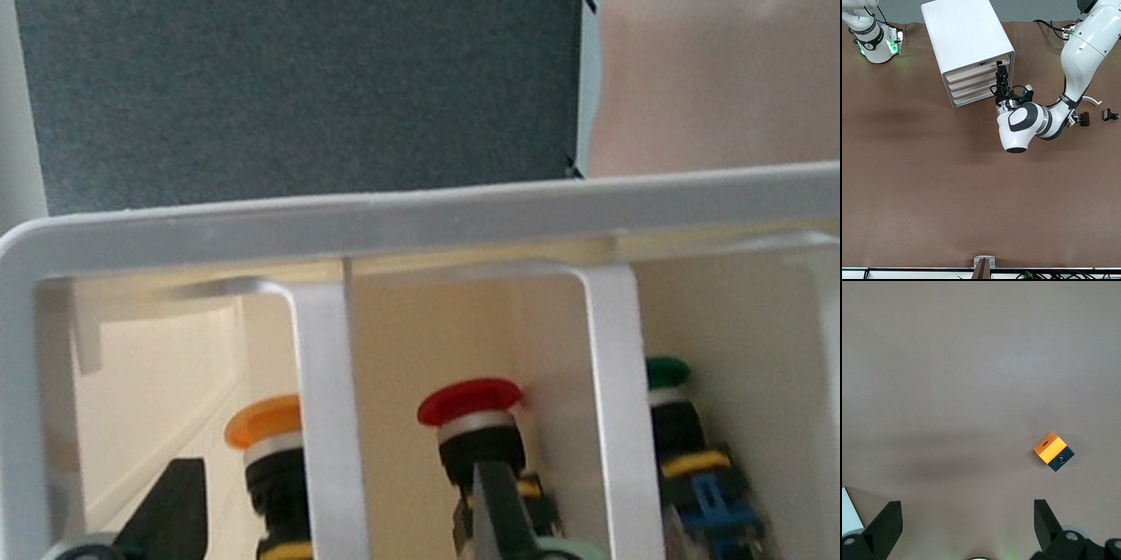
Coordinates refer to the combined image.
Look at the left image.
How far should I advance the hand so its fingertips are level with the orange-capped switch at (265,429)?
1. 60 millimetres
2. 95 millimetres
1
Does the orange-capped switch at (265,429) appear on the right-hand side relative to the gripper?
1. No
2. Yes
1
